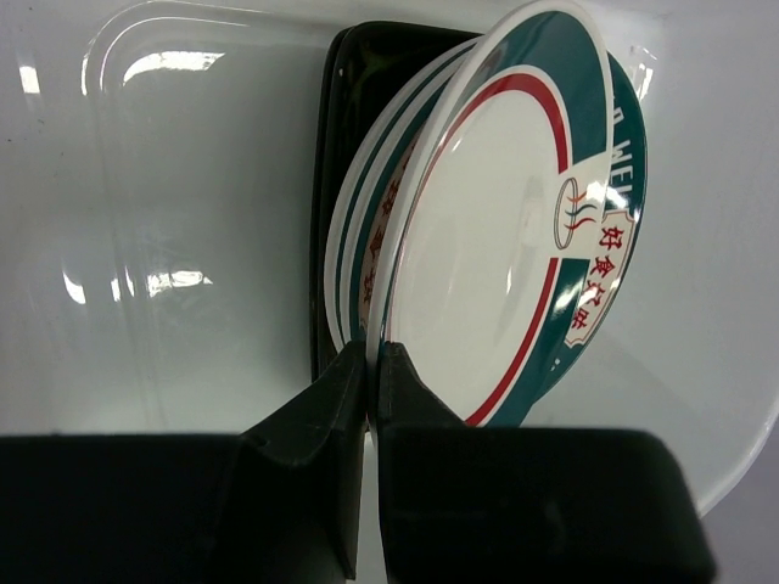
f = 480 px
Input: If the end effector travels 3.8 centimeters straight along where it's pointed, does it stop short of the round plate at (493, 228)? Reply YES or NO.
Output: YES.
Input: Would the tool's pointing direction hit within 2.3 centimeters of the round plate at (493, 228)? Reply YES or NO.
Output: NO.
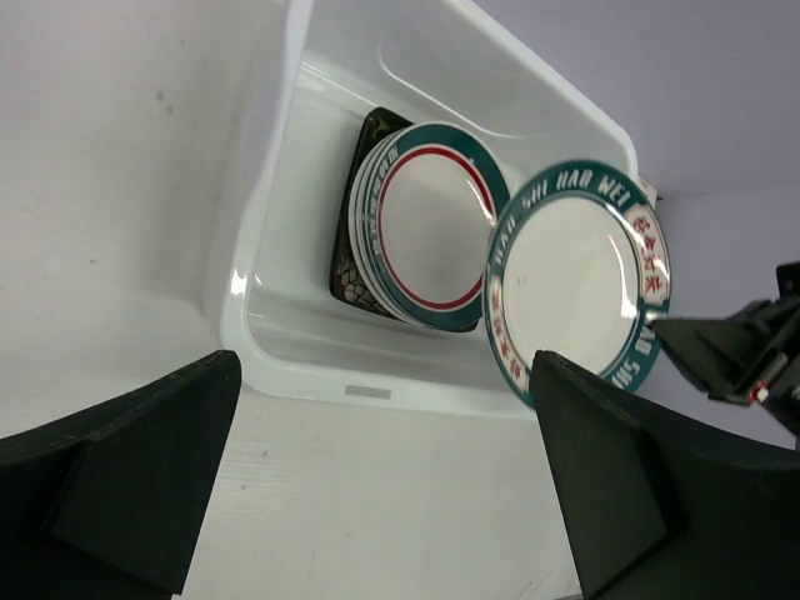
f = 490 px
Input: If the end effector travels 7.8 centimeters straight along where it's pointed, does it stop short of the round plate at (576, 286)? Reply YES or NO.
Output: YES.
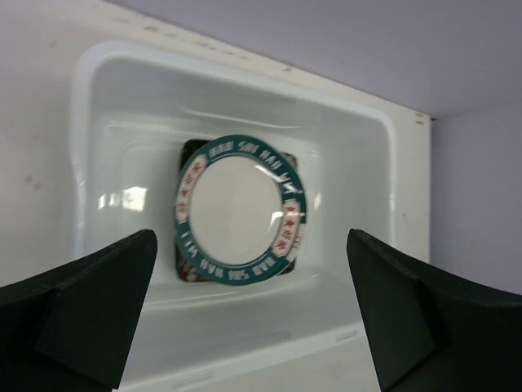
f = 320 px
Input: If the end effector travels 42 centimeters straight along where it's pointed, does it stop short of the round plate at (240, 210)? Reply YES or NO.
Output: NO.
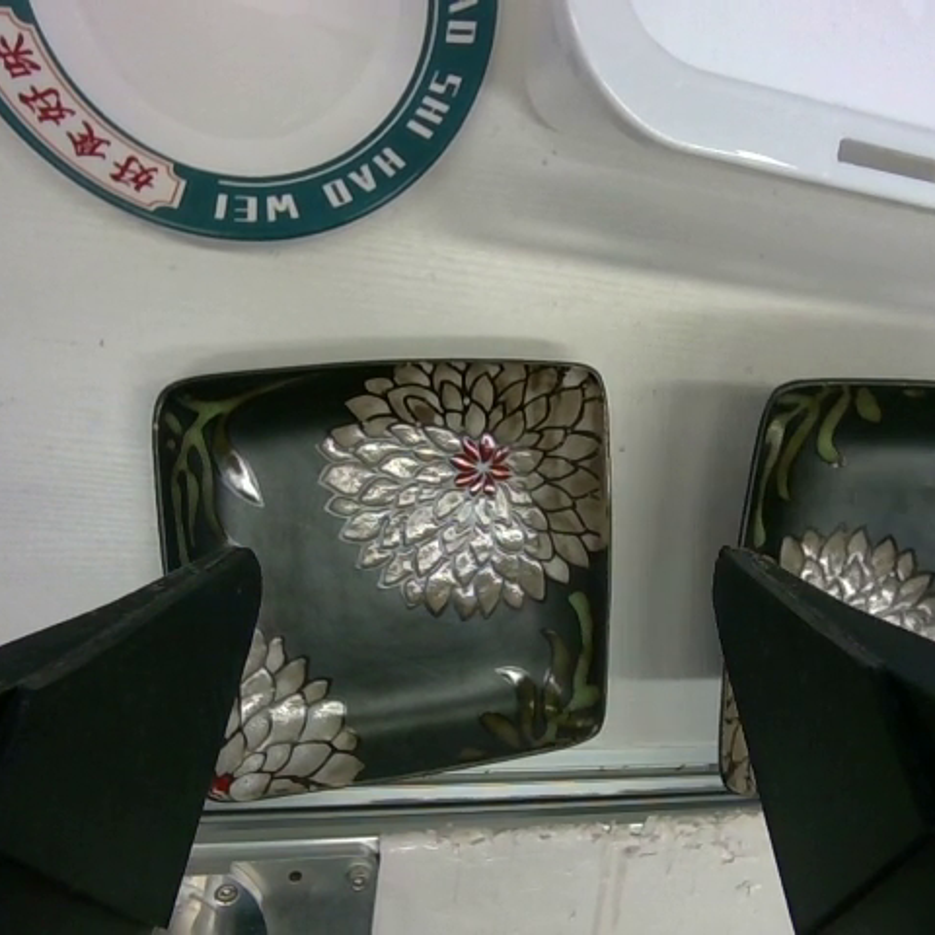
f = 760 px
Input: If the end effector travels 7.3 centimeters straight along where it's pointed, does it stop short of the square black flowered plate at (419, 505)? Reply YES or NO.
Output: YES.
